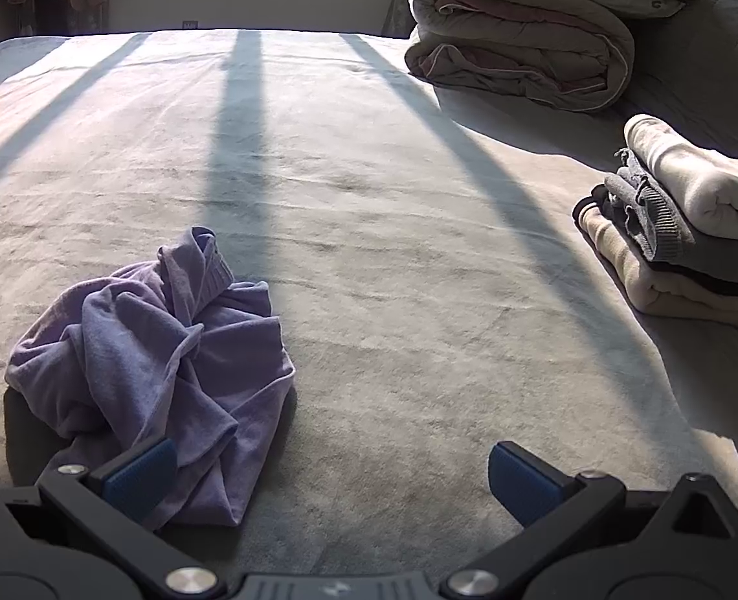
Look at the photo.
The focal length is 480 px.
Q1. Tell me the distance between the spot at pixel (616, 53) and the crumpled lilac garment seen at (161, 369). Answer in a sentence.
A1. The distance is about 107.3 cm.

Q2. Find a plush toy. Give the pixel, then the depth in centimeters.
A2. I can't tell, because I don't see any plush toy.

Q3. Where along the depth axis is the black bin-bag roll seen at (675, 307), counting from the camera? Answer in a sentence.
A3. No black bin-bag roll in view, so I can't say.

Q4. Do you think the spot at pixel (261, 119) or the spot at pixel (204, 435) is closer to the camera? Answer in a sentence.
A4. The spot at pixel (204, 435) is in front.

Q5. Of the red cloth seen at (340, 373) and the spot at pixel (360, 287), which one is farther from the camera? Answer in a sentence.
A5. No red cloth in view, so I can't say.

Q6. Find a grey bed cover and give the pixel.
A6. (394, 285)

